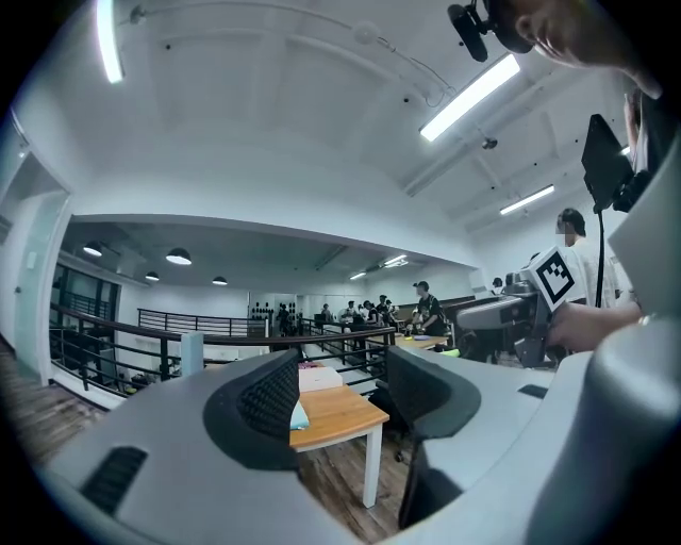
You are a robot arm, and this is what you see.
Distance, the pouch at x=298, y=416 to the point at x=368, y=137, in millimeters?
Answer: About 3159 mm apart.
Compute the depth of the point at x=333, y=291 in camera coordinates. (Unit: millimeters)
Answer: The depth is 6427 mm.
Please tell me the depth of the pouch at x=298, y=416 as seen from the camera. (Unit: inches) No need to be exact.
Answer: The pouch at x=298, y=416 sits about 22 in away.
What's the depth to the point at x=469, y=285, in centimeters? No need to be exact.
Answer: Around 403 cm.
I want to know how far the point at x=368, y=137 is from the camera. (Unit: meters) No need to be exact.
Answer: Estimated at 2.06 m.
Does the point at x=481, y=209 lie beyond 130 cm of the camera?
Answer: yes
